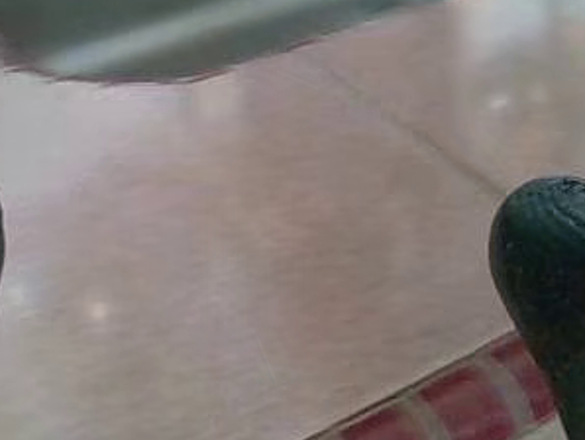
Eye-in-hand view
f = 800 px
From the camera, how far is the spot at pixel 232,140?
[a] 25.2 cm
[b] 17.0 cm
[a] 25.2 cm
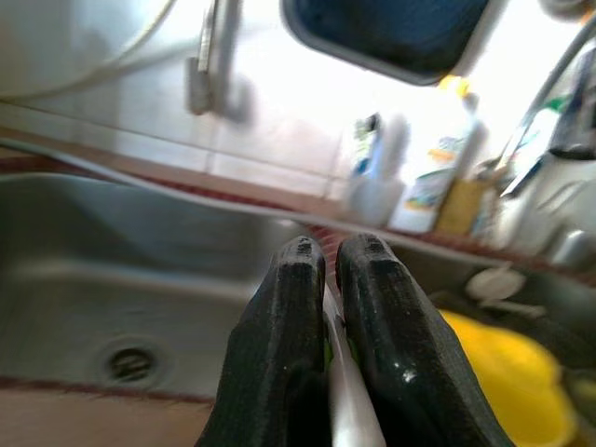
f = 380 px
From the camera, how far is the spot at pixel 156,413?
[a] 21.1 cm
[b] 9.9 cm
[a] 21.1 cm
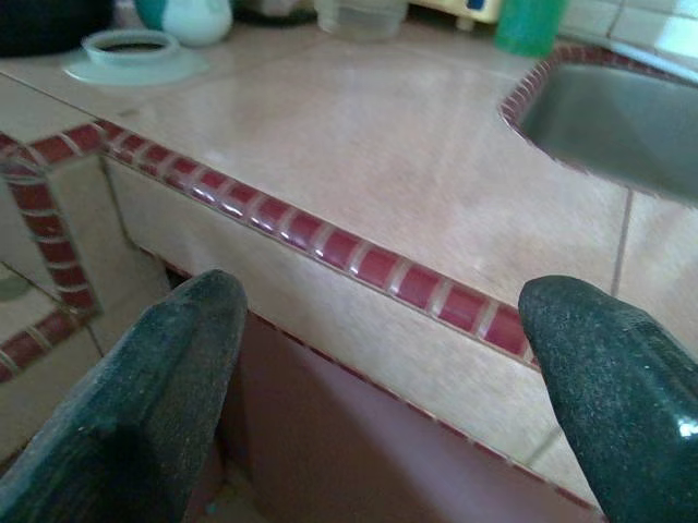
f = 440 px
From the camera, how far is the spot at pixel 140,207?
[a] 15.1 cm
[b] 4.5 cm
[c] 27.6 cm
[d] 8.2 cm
[c] 27.6 cm
